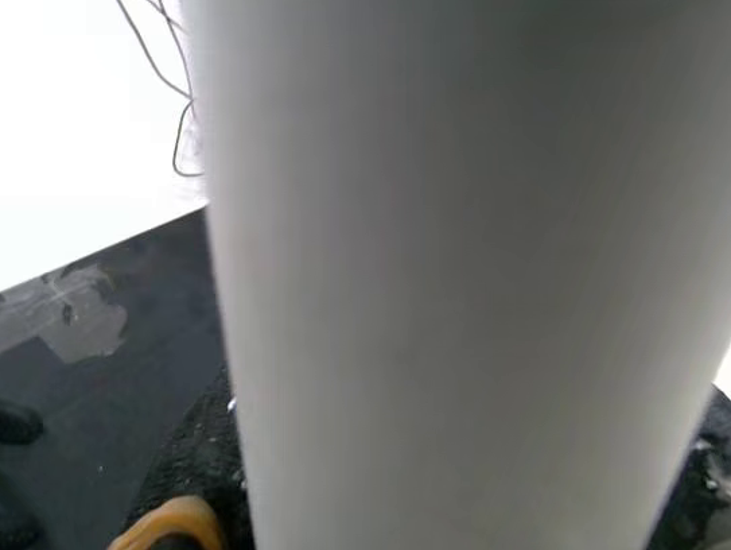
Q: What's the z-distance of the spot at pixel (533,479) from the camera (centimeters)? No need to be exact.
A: Close to 6 centimeters.
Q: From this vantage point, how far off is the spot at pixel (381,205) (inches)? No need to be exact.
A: Depth: 2 inches.
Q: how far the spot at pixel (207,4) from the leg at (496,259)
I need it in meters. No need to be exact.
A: It comes to 0.04 meters.
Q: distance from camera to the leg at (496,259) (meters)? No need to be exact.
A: 0.05 meters, roughly.
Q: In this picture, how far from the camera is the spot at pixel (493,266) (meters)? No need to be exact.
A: Around 0.05 meters.
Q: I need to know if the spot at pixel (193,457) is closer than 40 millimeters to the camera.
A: no
